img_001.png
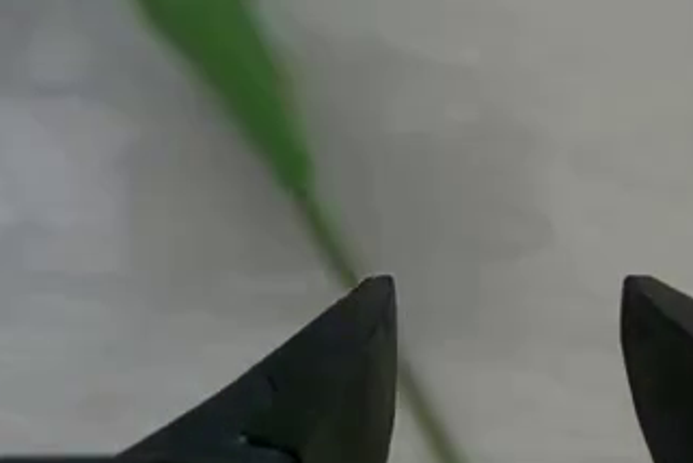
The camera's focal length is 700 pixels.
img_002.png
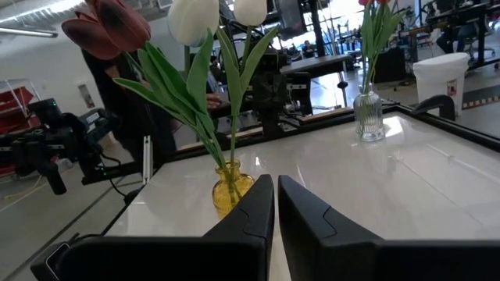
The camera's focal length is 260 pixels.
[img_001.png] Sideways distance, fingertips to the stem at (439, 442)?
1.3 centimeters to the left
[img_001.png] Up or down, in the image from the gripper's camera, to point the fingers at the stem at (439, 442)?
down
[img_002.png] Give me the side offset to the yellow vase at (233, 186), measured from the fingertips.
3.5 centimeters to the left
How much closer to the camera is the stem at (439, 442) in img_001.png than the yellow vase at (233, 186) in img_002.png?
13.4 centimeters
